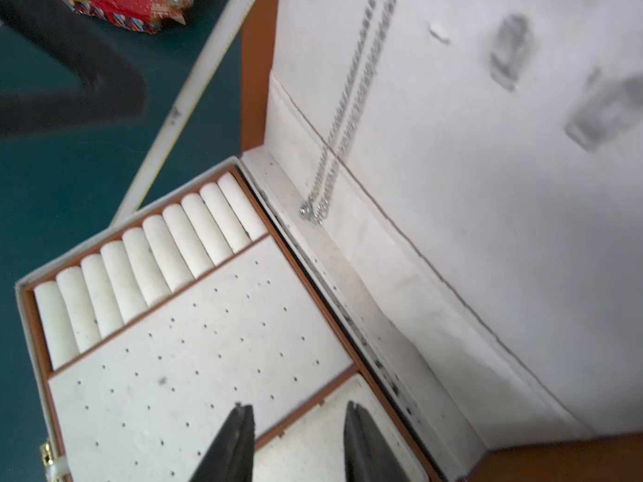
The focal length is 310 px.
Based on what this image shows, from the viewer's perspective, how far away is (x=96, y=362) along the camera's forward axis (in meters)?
0.15

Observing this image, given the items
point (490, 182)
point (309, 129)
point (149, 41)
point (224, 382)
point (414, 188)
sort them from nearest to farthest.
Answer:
point (490, 182), point (414, 188), point (224, 382), point (309, 129), point (149, 41)

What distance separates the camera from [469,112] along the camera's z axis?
0.366ft

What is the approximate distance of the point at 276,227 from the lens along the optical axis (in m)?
0.21

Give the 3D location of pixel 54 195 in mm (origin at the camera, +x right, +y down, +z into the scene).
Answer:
(-267, -43, 287)

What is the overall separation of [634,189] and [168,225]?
20.9 cm

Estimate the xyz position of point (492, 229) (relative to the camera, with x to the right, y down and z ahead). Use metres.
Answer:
(0.062, -0.004, 0.124)

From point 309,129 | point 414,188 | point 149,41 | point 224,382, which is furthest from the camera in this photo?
point 149,41

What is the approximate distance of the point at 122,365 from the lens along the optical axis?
0.16 metres

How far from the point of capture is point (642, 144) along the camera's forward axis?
0.277ft

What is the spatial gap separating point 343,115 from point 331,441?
15.1 cm

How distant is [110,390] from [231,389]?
6.4cm

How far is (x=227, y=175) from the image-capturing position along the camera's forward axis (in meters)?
0.22

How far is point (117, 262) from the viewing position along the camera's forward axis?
0.603 feet

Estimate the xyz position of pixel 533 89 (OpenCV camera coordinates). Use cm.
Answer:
(5.8, -3.9, 9.5)

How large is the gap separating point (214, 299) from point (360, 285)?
0.09 m

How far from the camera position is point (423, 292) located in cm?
16.9

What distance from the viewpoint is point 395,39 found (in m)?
0.12

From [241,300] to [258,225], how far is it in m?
0.05

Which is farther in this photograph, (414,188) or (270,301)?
(270,301)

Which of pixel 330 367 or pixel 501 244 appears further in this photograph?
pixel 330 367

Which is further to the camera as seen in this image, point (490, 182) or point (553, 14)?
point (490, 182)
